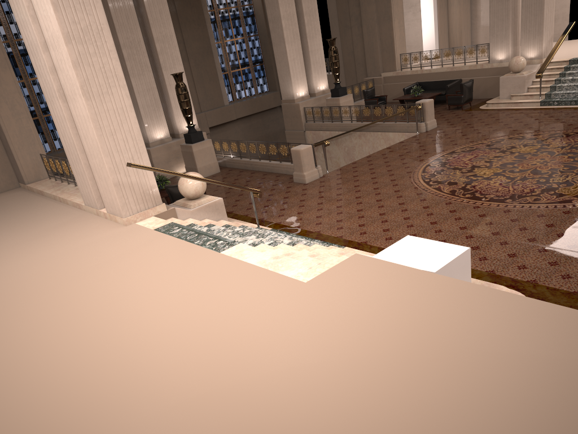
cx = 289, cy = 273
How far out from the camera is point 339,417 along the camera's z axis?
320cm

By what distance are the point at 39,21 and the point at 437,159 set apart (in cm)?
836

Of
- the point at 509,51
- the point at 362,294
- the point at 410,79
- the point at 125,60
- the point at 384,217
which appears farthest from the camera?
the point at 410,79

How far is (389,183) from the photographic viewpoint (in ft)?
34.6

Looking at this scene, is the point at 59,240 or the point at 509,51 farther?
the point at 509,51

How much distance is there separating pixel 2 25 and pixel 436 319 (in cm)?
1994

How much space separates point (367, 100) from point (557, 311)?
16.2 m

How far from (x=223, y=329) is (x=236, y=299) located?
0.55m

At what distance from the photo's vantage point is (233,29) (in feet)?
77.2

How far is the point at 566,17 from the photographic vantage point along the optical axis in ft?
63.8

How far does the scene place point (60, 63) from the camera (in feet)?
23.3

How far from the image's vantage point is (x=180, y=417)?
3.49 metres

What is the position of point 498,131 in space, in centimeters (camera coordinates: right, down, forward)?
(541, -368, 1283)

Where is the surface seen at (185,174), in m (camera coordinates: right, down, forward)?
(-1.58, -1.52, 7.60)

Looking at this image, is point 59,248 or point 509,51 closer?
point 59,248

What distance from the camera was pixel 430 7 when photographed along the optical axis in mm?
21540

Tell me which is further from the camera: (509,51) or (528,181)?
(509,51)

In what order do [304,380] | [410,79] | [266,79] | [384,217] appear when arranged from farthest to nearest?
[266,79]
[410,79]
[384,217]
[304,380]

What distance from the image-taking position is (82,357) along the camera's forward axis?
175 inches

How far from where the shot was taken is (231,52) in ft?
77.9

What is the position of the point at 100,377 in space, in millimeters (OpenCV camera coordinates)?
(-1567, 854, 4127)

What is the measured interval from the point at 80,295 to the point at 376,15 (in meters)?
18.0

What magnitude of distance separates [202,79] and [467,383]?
21.9 meters
